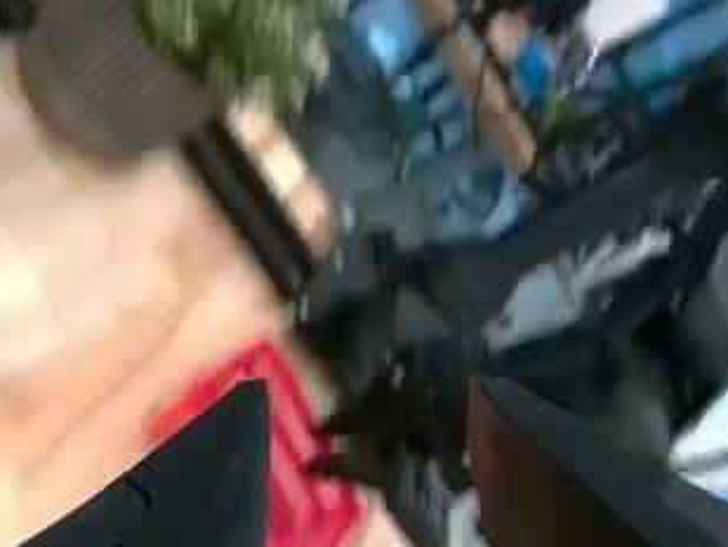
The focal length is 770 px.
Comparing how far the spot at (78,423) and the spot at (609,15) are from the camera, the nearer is the spot at (78,423).
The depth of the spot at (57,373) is 452 mm.
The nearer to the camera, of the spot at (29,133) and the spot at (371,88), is the spot at (29,133).
